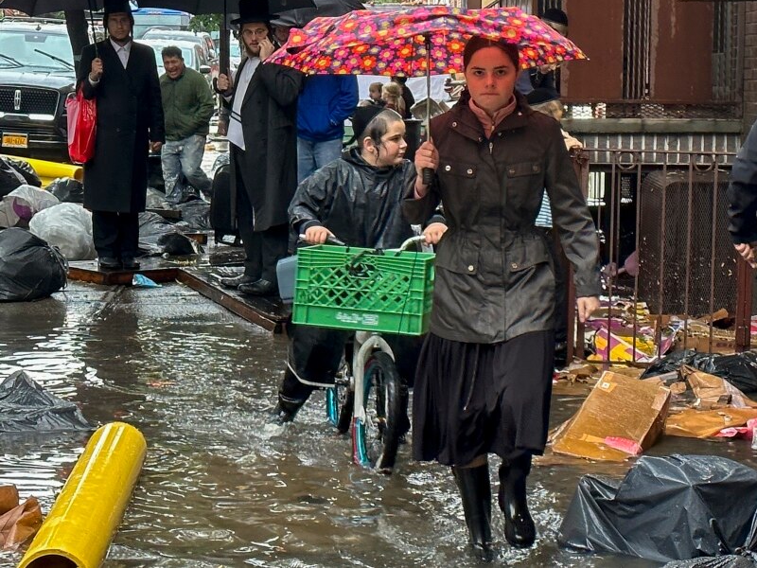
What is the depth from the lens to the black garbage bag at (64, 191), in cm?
1512.5
